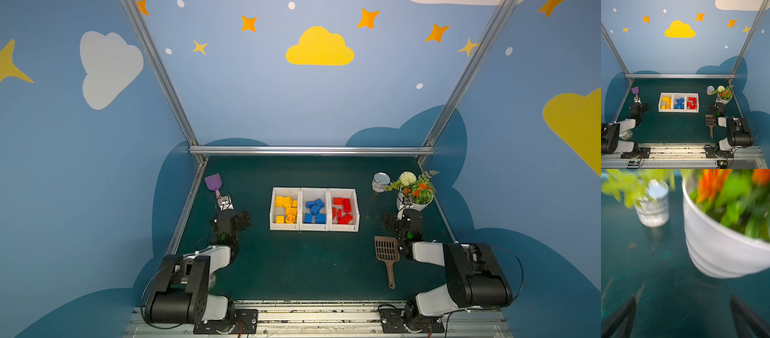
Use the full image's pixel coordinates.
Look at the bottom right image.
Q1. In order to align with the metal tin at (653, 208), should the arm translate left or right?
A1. I'm going with left.

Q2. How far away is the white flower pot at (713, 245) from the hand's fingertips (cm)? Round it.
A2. 6 centimetres from the fingertips.

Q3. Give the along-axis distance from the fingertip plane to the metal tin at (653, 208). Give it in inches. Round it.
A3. 5 inches along the approach axis.

